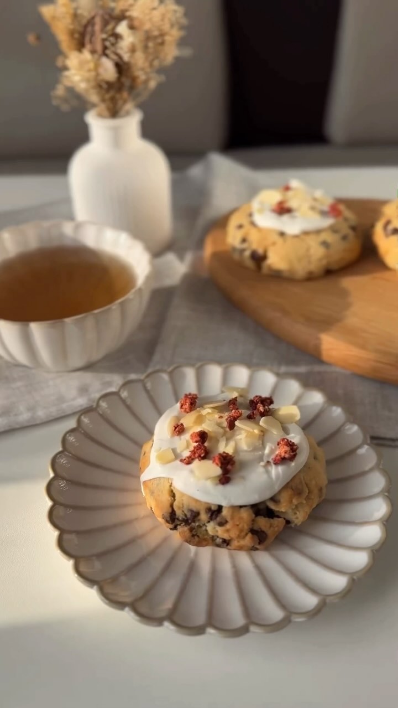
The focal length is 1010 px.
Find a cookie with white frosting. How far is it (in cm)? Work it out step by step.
Location: (230, 470)
Edge pixels: (140, 466), (325, 474)
Apparent size = √((325 - 140)² + (474 - 466)²) = 185 px
Physical size ≈ 9.3 cm
Depth = focal length × physical size / apparent size = 1010 × 9.3 / 185 = 50.8 cm
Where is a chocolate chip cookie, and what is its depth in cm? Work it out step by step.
Location: (240, 517)
Edge pixels: (155, 515), (322, 499)
Apparent size = √((322 - 155)² + (515 - 499)²) = 168 px
Physical size ≈ 8.4 cm
Depth = focal length × physical size / apparent size = 1010 × 8.4 / 168 = 50.5 cm
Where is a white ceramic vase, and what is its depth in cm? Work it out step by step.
Location: (123, 180)
Edge pixels: (89, 112), (158, 252)
Apparent size = √((158 - 89)² + (252 - 112)²) = 156 px
Physical size ≈ 12.0 cm
Depth = focal length × physical size / apparent size = 1010 × 12.0 / 156 = 77.7 cm
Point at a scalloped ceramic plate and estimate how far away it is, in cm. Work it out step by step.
Location: (211, 573)
Edge pixels: (50, 496), (384, 533)
Apparent size = √((384 - 50)² + (533 - 496)²) = 336 px
Physical size ≈ 17.0 cm
Depth = focal length × physical size / apparent size = 1010 × 17.0 / 336 = 51.1 cm
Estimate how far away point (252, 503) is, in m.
0.50
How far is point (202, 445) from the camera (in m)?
0.51
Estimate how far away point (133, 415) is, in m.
0.58
